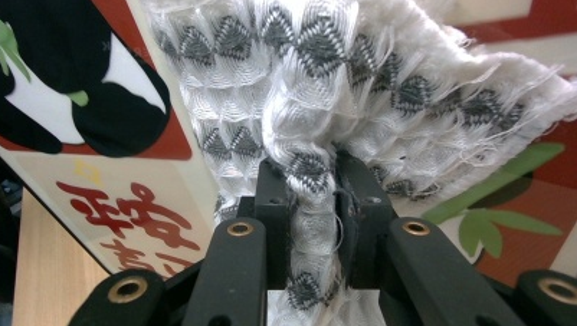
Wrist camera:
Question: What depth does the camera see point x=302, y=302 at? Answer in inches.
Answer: The camera is 3.4 in from point x=302, y=302.

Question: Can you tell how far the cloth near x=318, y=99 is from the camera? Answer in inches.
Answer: It's roughly 2.9 in from the lens.

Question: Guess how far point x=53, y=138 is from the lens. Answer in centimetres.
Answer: The camera is 16.1 cm from point x=53, y=138.

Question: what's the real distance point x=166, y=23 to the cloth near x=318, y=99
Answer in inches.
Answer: Best guess: 1.7 in.

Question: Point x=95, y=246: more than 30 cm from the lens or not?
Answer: No

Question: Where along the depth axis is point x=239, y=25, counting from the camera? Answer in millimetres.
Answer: It's roughly 74 mm from the lens.

